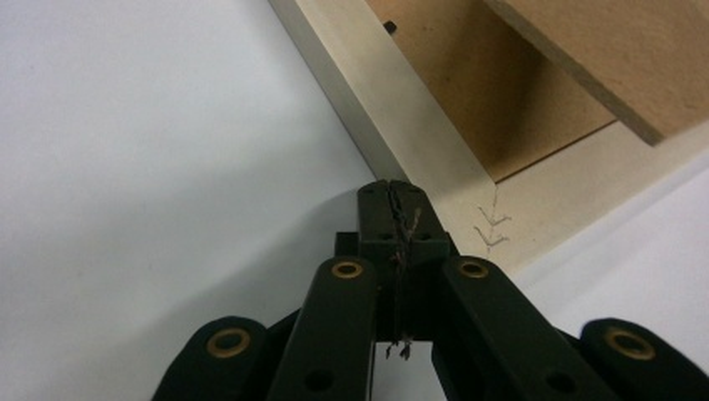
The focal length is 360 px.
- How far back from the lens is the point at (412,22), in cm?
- Depth: 16.3 centimeters.
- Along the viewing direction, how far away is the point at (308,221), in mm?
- It's 124 millimeters away.
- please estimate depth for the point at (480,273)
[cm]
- Roughly 7.3 centimeters from the viewpoint.
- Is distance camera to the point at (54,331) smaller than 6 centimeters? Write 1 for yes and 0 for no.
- 0
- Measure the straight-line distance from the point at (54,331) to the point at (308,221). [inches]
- Roughly 3.0 inches.
